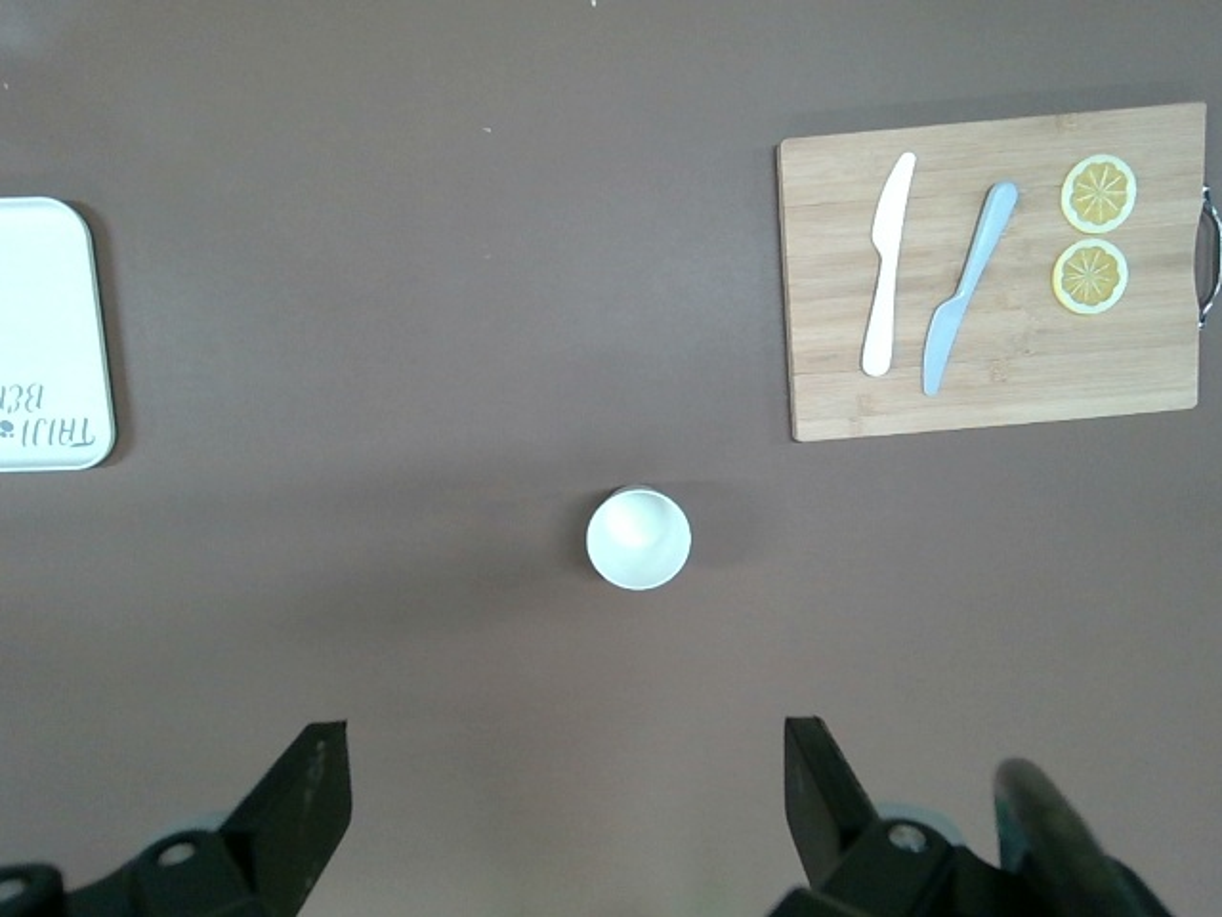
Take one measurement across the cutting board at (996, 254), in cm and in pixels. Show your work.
Real span ≈ 23.5 cm
Edge pixels: (986, 124), (1011, 423)
Apparent span = sqrt((1011 - 986)^2 + (423 - 124)^2) = 300 px
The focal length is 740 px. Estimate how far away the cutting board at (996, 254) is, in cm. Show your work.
Distance from the camera = focal length * real span / apparent span = 740 * 23.5 / 300 = 58.0 cm
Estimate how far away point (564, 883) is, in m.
0.68
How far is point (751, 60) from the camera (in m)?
0.58
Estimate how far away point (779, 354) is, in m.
0.61
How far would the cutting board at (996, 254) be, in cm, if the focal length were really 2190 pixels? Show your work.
Distance from the camera = focal length * real span / apparent span = 2190 * 23.5 / 300 = 171.6 cm
